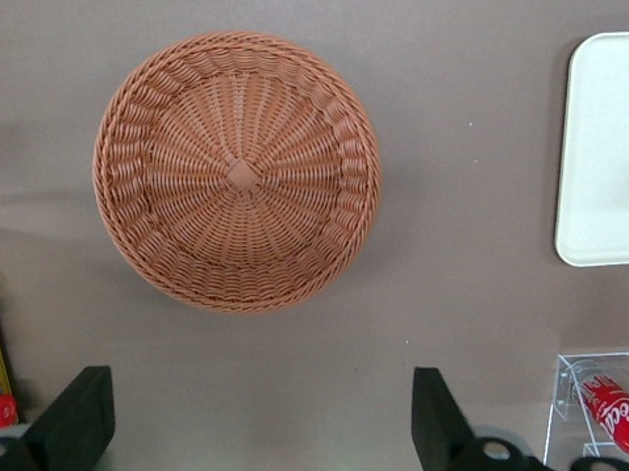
Looking down from my wrist, is the reddish-brown wicker basket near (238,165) off to my left?
yes
How far does the reddish-brown wicker basket lie from the point of view of this shot?
563 millimeters
